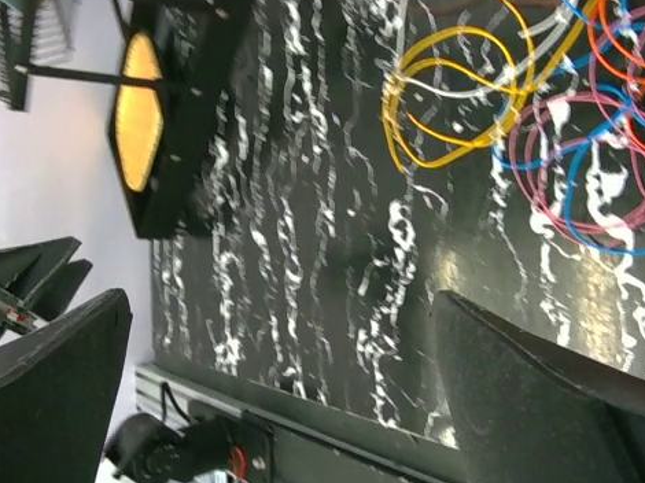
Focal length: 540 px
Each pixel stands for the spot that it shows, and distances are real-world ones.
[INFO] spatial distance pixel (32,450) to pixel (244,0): 553 millimeters.
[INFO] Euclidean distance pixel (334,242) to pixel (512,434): 445 millimeters.
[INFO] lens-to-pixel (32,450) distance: 87 millimeters.
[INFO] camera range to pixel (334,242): 542 millimeters.
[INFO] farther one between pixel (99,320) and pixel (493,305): Pixel (493,305).
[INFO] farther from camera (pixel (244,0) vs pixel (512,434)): Pixel (244,0).
